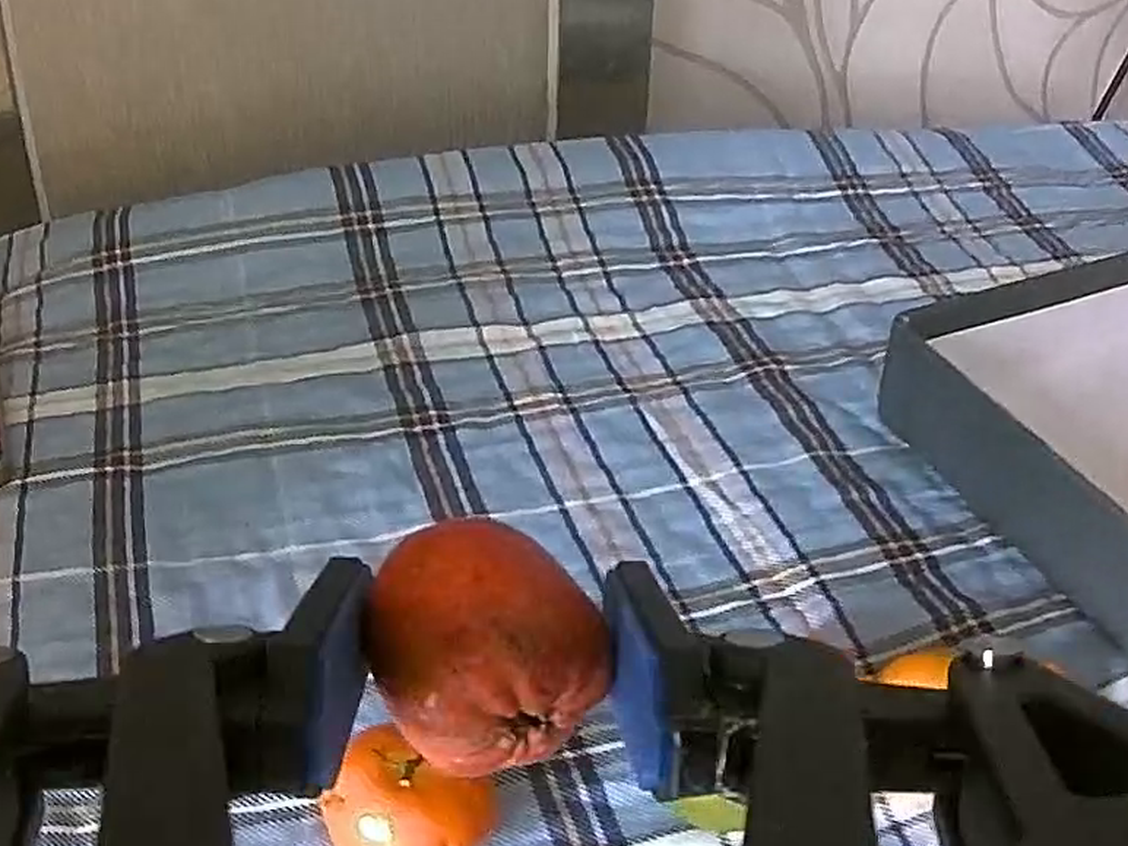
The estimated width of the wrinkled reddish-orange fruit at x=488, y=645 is 0.033 m.
